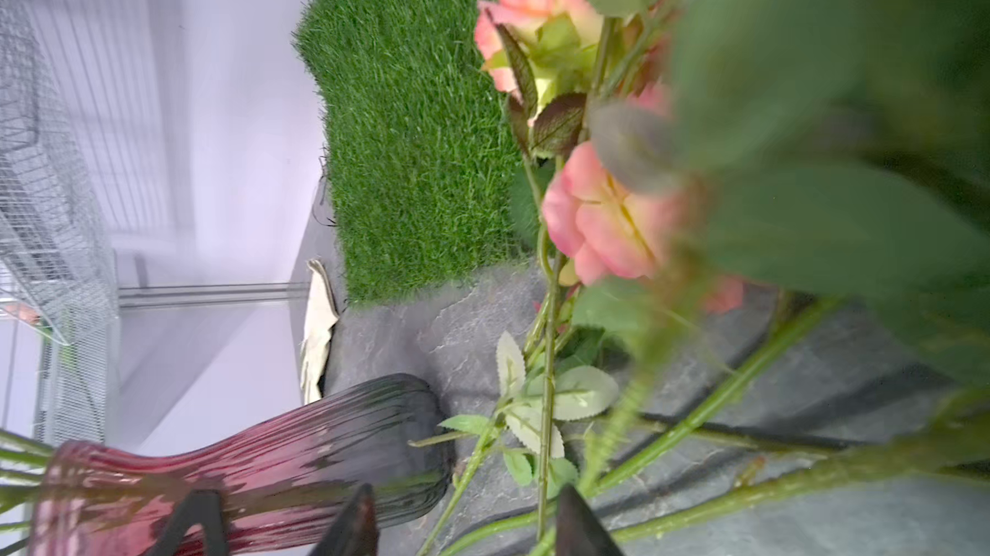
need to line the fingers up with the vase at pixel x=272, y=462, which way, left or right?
left
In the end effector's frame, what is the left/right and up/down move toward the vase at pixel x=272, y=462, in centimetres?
left by 12.4; down by 11.0
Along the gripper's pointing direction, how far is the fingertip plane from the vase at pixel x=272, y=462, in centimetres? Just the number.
11.0
